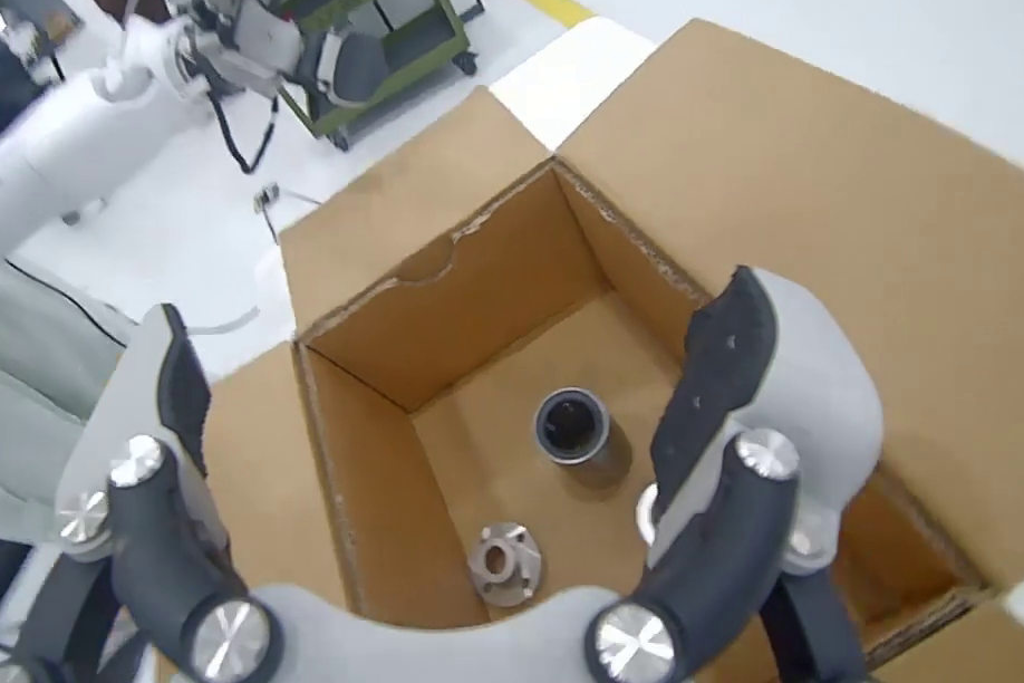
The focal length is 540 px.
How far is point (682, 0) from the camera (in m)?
1.618
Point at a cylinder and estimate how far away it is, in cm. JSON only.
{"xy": [575, 427], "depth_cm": 36.9}
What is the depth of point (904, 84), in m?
1.118
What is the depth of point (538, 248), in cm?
41.4
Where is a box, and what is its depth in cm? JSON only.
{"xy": [485, 272], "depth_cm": 41.2}
